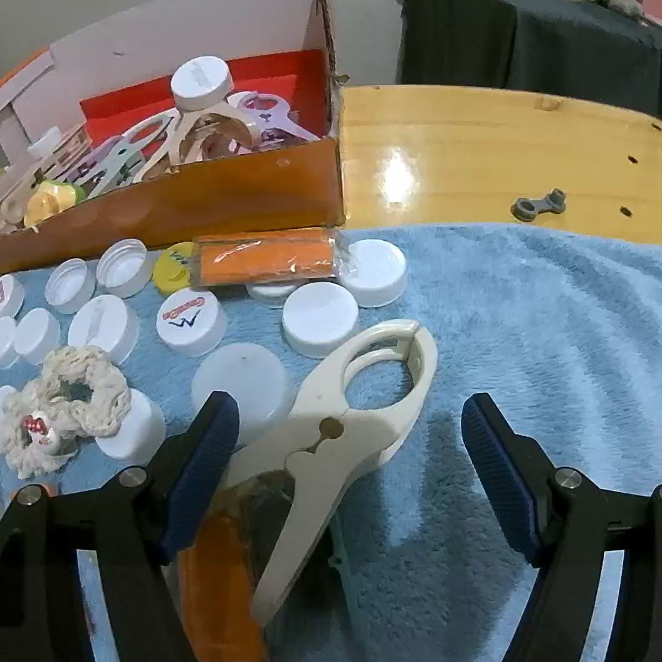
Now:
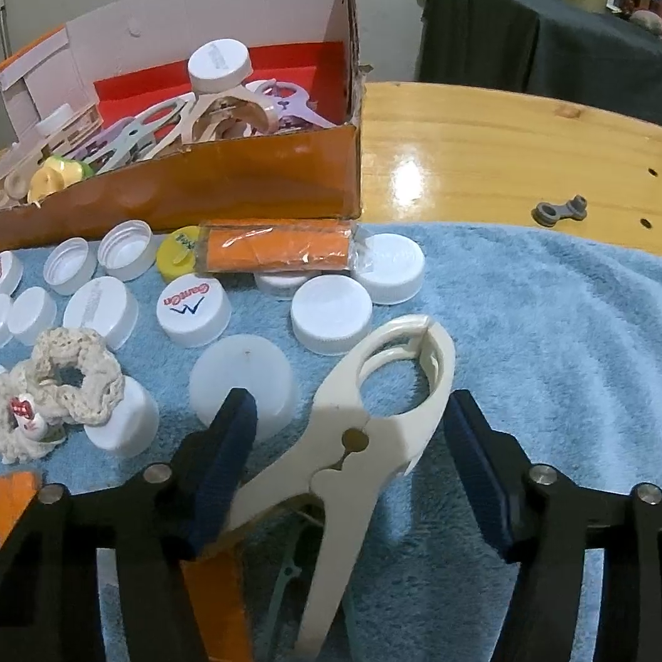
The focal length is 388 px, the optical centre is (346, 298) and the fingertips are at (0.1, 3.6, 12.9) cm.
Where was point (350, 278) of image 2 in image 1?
[336, 284]
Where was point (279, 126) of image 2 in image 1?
[263, 139]
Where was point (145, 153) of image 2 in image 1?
[134, 172]
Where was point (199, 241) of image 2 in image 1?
[193, 257]
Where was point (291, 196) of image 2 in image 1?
[277, 209]
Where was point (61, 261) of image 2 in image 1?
[62, 281]
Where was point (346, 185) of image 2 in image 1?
[329, 196]
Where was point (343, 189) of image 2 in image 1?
[326, 199]
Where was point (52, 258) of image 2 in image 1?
[53, 279]
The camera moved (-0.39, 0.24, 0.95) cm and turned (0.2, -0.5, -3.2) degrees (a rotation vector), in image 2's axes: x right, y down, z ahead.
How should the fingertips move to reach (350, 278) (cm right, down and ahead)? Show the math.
Same point in image 1: (336, 284)
Lens distortion: small
Without the rotation = (336, 284) rotated by (-0.2, 0.5, 3.2) degrees = (340, 285)
Shift in x = 340 - 350 = -10 px
Pixels from centre = 340 - 346 = -6 px
Depth = (focal length · move right - pixels from centre · move ahead) / shift = (388 · (-0.39) - (-6) · 0.95) / (-10) = (-151.32 - (-5.7)) / (-10) = -145.62 / (-10) = 14.6 cm
Right of the camera = (x - centre x) · depth / focal length = (350 - 346) · 14.6 / 388 = 0.2 cm
Down from the camera = (y - centre y) · depth / focal length = (278 - 298) · 14.6 / 388 = -0.8 cm
From the fingertips = (right, down, depth) - fingertips = (0.2, -0.8, 14.6) - (0.1, 3.6, 12.9) = (0.1, -4.4, 1.7) cm
Between the fingers? no
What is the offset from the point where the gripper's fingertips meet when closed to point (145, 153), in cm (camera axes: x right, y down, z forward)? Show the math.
Same point in image 1: (134, 172)
Lens distortion: noticeable, but triangulation still works here
Without the rotation = (134, 172) rotated by (-0.2, 0.5, 3.2) degrees = (146, 163)
Shift in y = 163 - 153 = 10 px
Pixels from centre = 163 - 298 = -135 px
Depth = (focal length · move down - pixels from centre · move ahead) / shift = (388 · 0.24 - (-135) · 0.95) / 10 = (93.12 - (-128.25)) / 10 = 221.37 / 10 = 22.1 cm
Right of the camera ≈ -13.5 cm
Down from the camera ≈ -9.7 cm
From the fingertips = (right, down, depth) - fingertips = (-13.5, -9.7, 22.1) - (0.1, 3.6, 12.9) = (-13.6, -13.3, 9.2) cm
Between the fingers? no
